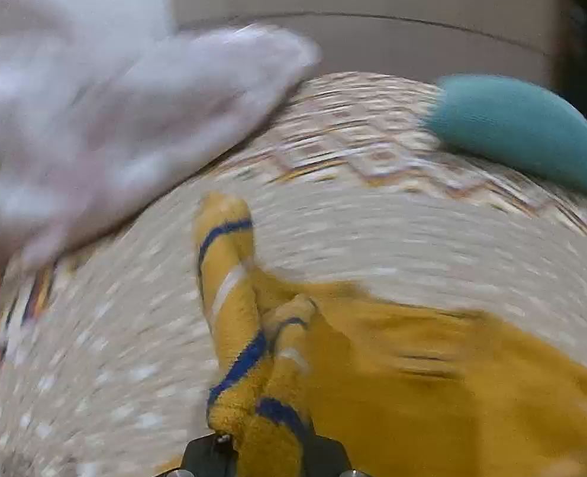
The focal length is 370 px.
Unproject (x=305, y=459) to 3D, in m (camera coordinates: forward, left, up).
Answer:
(0.078, -0.004, -0.054)

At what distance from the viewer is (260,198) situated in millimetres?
484

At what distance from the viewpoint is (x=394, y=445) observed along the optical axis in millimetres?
199

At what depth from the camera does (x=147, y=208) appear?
49.2 centimetres

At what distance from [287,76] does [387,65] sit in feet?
3.91

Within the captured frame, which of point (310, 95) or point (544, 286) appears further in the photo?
point (310, 95)

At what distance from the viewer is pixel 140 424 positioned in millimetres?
225

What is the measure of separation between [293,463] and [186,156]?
528mm

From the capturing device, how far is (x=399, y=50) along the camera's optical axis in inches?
67.64

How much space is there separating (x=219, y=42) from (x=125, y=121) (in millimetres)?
322

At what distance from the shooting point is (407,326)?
287 mm

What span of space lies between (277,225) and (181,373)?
8.55 inches

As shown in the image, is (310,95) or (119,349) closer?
(119,349)

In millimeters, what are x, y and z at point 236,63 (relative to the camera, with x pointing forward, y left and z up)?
(666, 103, 358)

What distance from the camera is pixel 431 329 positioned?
0.28 m

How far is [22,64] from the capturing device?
14.53 inches

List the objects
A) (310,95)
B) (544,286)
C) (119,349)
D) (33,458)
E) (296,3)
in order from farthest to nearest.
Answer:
1. (296,3)
2. (310,95)
3. (544,286)
4. (119,349)
5. (33,458)

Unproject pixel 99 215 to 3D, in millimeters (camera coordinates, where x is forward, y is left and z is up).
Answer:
(421, 245, 38)

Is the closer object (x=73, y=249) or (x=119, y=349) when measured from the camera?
(x=119, y=349)

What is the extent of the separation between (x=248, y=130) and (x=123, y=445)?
0.59 m

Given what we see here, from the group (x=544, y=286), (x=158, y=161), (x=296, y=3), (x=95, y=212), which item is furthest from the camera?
(x=296, y=3)

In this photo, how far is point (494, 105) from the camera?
1.862ft

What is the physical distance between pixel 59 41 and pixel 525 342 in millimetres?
696
